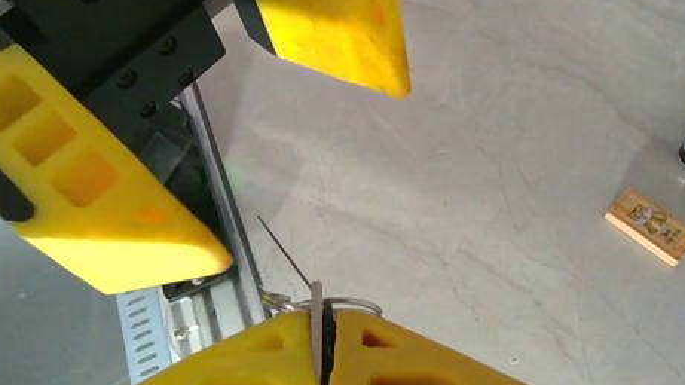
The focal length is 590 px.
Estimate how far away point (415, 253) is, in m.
0.499
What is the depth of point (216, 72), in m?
0.657
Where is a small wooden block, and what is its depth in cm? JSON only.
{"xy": [639, 217], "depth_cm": 45.5}
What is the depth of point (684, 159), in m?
0.462
